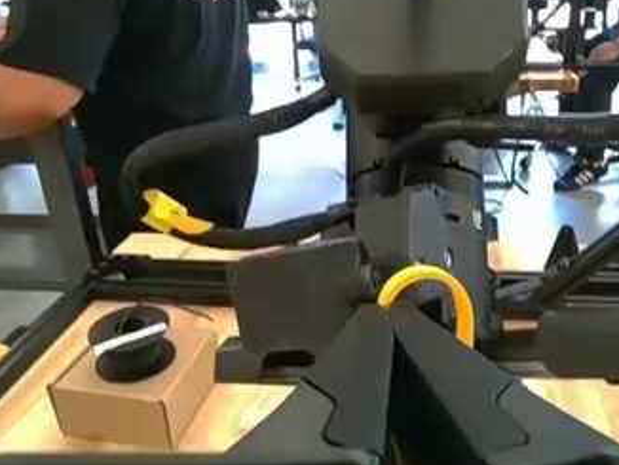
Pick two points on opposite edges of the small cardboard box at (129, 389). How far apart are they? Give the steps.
Real span ≈ 13.0 cm
Edge pixels: (50, 389), (209, 389)
Span in pixels = 209 − 50 = 159 px
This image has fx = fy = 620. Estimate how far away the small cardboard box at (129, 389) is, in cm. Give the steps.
Depth = focal length × real span / span in pixels = 620 × 13.0 / 159 = 50.7 cm
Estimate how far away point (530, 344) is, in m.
0.193
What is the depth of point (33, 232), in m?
2.060
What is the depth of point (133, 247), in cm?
83.9
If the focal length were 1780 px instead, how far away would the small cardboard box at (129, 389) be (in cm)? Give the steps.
Depth = focal length × real span / span in pixels = 1780 × 13.0 / 159 = 145.5 cm
